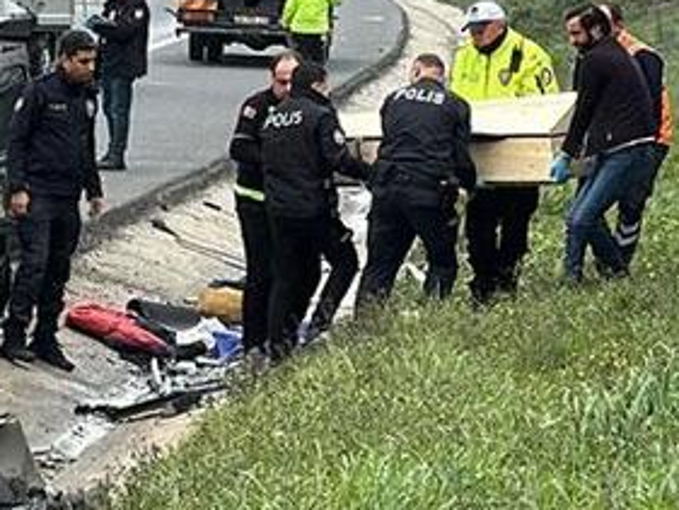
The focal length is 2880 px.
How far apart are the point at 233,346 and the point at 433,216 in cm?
348

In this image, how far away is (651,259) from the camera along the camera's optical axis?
17.6 m

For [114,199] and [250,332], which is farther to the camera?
[114,199]

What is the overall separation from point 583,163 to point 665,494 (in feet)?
21.9

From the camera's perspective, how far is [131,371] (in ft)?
59.6

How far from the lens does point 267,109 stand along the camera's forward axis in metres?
15.8

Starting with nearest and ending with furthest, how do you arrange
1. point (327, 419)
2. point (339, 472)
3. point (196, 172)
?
point (339, 472) < point (327, 419) < point (196, 172)

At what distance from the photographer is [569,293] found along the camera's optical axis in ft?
50.3

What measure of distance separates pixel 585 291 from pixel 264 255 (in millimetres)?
1985

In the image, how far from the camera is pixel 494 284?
16.1m

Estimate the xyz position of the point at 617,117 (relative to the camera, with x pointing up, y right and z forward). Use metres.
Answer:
(0.73, 1.47, 15.43)

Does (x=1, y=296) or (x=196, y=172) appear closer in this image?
(x=1, y=296)

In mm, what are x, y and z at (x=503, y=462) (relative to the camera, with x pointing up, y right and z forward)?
(-706, 556, 9897)

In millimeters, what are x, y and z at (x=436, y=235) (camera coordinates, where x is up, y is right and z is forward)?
(105, 519, 15625)

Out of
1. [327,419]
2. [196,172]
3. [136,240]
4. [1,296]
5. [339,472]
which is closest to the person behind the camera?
[339,472]

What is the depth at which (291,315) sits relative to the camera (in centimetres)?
1601

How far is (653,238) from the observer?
19.2m

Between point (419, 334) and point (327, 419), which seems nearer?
point (327, 419)

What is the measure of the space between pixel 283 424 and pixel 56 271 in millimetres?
4936

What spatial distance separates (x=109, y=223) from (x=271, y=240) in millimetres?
7562

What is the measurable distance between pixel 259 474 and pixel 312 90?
5.21 meters

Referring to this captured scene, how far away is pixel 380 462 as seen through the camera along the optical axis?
986 centimetres

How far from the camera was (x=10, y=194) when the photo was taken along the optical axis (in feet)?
52.3
